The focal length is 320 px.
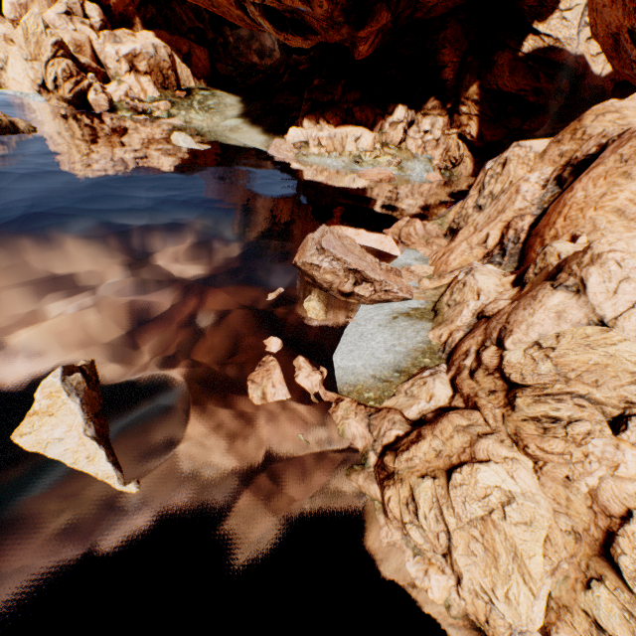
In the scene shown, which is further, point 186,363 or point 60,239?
point 60,239

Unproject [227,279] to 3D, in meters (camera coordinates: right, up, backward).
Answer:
(-3.92, 1.65, -13.70)

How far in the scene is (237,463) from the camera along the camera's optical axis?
7.50 meters

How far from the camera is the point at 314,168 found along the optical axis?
1326 inches

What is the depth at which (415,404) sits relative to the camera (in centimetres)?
853

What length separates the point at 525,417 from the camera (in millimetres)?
6352

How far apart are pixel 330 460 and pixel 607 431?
5676 mm

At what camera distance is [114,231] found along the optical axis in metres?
15.6

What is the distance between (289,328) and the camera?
11812mm

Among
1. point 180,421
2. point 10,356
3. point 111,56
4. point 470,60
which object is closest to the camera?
point 180,421

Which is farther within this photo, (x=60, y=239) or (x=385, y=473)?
(x=60, y=239)

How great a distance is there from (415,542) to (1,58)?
65322 millimetres

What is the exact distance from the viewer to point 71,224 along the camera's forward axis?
1552 cm

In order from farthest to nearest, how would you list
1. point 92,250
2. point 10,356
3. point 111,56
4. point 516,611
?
point 111,56 → point 92,250 → point 10,356 → point 516,611

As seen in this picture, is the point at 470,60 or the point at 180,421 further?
the point at 470,60

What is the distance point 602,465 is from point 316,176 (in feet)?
100

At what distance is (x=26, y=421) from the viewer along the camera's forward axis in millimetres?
7215

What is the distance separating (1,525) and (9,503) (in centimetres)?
39

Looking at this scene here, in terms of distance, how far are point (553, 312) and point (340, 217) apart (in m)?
17.4

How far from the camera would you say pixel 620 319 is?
255 inches

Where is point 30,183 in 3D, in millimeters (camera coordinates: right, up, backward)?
(-16991, 7953, -18781)

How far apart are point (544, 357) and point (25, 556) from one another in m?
10.7

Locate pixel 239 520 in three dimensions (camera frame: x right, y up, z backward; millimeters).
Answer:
(-1612, -4178, -6570)
